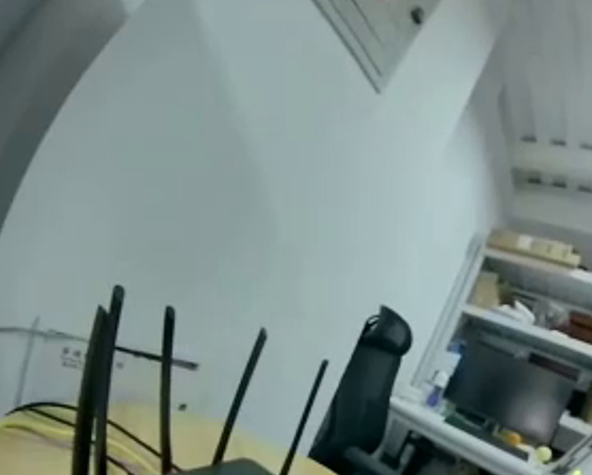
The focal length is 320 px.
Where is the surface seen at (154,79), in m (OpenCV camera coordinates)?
(-0.223, -0.254, 0.514)

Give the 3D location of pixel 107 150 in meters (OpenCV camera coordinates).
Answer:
(-0.282, -0.142, 0.487)

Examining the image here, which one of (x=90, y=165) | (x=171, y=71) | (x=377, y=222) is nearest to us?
(x=90, y=165)

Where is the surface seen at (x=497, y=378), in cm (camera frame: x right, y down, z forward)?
(98.7, 65.0, 127.0)

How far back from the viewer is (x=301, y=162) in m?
0.713

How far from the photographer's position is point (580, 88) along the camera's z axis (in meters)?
1.420

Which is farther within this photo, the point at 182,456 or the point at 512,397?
the point at 512,397

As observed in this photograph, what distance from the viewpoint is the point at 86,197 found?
47.5 cm

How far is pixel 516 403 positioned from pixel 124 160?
1.710m

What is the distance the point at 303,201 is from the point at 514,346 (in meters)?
1.911

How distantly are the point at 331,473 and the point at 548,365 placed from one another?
1.939 metres

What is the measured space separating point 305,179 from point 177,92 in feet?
1.003

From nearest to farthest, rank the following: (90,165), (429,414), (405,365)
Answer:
(90,165) < (429,414) < (405,365)

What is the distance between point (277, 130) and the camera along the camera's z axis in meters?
0.666

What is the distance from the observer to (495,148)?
1853mm

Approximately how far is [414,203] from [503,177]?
1543 mm

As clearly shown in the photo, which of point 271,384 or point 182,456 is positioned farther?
point 271,384

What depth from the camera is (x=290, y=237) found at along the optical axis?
723 mm

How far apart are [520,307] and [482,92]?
1.243 m

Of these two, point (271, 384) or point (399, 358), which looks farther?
point (399, 358)

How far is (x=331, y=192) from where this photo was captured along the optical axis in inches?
30.58

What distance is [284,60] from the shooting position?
2.124 feet

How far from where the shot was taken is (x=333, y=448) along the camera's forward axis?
909mm
